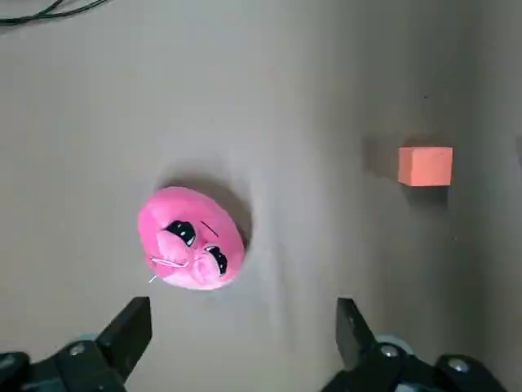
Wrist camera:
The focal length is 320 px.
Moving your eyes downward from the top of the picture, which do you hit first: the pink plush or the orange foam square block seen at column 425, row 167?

the orange foam square block

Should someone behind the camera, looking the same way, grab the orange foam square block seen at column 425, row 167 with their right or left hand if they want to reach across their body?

left

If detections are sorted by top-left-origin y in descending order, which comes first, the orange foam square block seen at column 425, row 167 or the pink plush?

the pink plush

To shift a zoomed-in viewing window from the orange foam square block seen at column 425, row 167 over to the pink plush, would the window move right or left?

left

